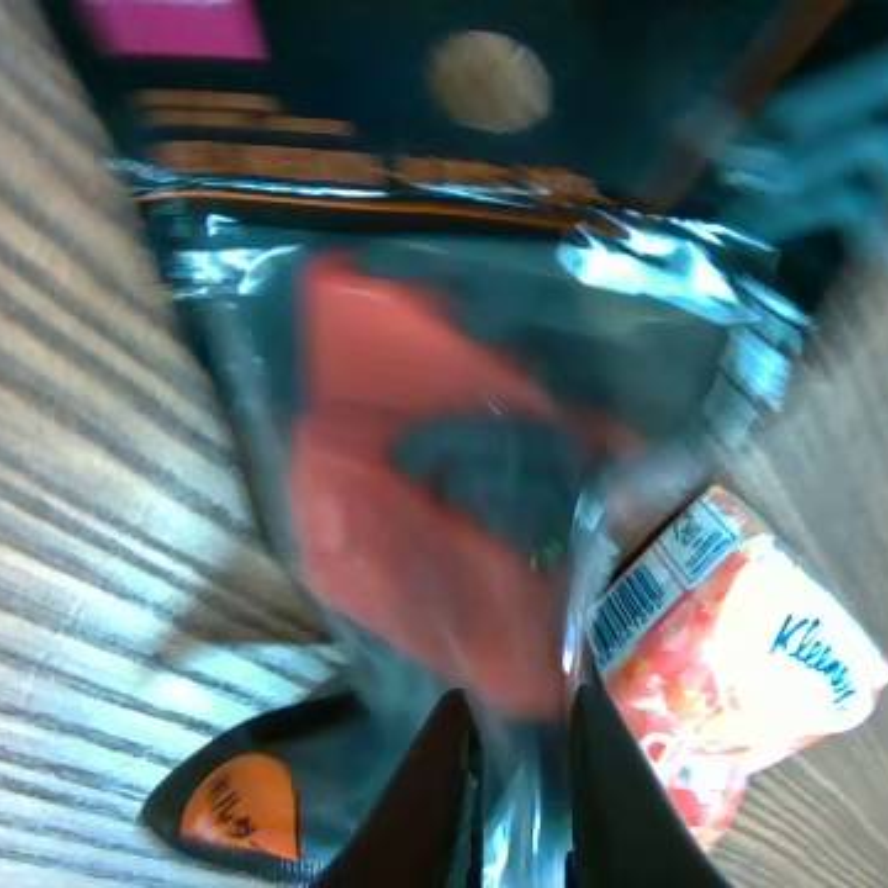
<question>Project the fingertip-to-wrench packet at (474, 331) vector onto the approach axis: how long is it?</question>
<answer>35 mm</answer>
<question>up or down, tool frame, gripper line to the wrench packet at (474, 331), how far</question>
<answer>up by 38 mm</answer>
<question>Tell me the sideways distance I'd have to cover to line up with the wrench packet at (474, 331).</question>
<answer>left by 7 mm</answer>
